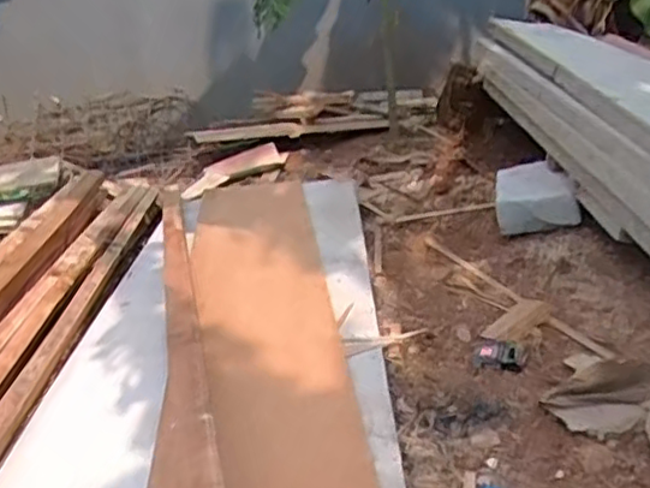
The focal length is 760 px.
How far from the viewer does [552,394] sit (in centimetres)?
137.4

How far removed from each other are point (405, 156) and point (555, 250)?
1014 millimetres

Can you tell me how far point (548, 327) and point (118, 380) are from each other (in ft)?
2.890

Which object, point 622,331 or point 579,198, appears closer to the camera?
point 622,331

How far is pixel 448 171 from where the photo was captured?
268.1 cm

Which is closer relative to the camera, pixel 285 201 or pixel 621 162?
pixel 621 162

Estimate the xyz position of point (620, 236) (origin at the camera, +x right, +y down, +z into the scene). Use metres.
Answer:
(0.615, -0.016, 1.626)

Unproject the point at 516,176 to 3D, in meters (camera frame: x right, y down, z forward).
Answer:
(0.518, -0.185, 2.102)

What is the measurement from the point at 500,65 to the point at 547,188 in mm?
601

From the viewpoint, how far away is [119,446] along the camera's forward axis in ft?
4.114

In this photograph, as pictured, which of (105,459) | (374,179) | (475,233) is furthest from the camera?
(374,179)

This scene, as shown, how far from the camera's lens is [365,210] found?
242.8 centimetres

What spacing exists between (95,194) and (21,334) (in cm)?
106.3

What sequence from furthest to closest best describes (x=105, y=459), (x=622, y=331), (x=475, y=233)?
(x=475, y=233), (x=622, y=331), (x=105, y=459)

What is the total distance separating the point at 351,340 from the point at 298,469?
0.453 meters

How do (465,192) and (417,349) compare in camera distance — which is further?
(465,192)

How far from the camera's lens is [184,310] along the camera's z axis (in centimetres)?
135.3

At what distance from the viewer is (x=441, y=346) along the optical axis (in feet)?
5.230

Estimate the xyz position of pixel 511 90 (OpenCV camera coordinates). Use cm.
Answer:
(57.5, -47.4, 239.0)

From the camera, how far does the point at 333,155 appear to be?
2.975m

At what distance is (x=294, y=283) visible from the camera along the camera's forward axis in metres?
1.790

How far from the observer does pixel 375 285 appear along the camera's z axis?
1904mm

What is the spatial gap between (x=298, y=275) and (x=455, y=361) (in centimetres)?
46.4
